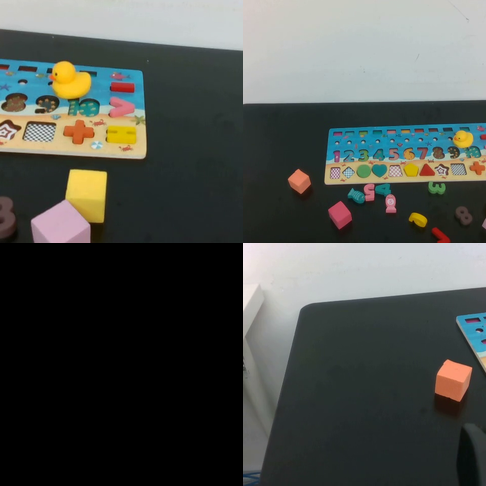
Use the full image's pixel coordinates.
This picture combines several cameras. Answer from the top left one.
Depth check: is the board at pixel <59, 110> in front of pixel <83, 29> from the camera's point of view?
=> Yes
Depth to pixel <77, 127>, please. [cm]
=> 41.7 cm
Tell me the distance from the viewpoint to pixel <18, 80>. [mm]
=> 493 mm
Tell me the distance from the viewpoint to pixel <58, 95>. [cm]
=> 45.8 cm
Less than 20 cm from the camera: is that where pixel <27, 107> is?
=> No
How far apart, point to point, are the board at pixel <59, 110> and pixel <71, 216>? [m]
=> 0.177 m
